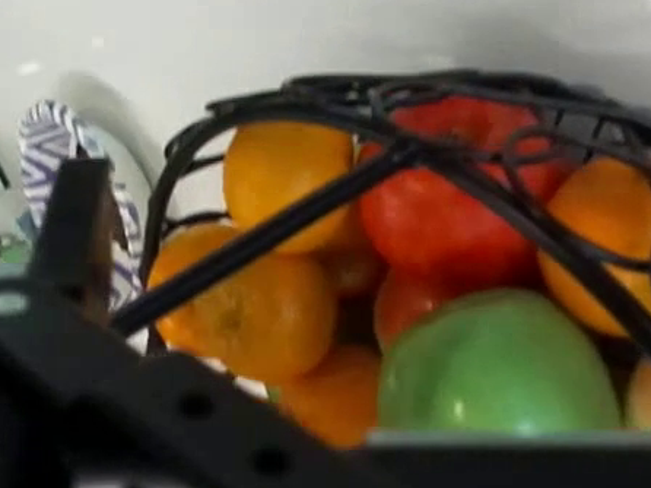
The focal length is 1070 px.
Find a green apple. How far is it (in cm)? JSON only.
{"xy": [494, 367], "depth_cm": 29.9}
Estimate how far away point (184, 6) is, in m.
0.56
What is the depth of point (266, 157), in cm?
37.3
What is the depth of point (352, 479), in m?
0.08
